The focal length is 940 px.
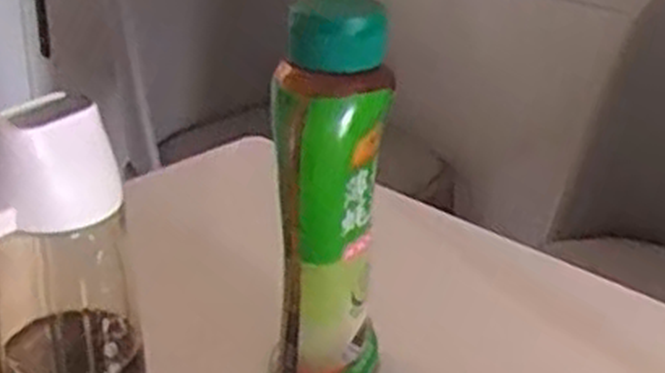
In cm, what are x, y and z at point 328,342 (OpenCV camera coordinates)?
(-0.2, 9.3, 55.6)

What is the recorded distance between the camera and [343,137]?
19.89 inches

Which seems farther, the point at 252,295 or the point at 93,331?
the point at 252,295

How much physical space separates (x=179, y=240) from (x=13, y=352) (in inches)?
11.18

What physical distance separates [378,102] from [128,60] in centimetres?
119.5

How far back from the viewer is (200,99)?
1736 mm

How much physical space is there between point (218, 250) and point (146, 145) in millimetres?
906

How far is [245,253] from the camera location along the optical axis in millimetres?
877

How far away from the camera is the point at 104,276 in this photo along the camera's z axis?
0.485 metres

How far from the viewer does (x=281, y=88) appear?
1.683ft

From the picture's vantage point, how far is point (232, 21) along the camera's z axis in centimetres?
172.7

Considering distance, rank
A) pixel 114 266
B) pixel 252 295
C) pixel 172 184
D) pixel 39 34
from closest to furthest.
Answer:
1. pixel 114 266
2. pixel 172 184
3. pixel 252 295
4. pixel 39 34

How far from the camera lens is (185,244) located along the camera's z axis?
81.4 cm

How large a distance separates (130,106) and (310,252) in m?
1.214

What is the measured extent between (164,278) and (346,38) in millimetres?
360

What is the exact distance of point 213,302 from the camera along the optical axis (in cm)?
84.0

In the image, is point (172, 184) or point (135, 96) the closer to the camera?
point (172, 184)

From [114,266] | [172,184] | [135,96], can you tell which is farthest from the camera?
[135,96]

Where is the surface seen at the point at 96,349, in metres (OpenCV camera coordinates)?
(-0.123, 0.085, 0.489)

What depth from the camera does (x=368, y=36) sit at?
0.500 meters

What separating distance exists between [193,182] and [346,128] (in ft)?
1.065

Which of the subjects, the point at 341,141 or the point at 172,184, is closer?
the point at 341,141

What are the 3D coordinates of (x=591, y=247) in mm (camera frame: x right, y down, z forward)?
(336, 79, 1221)
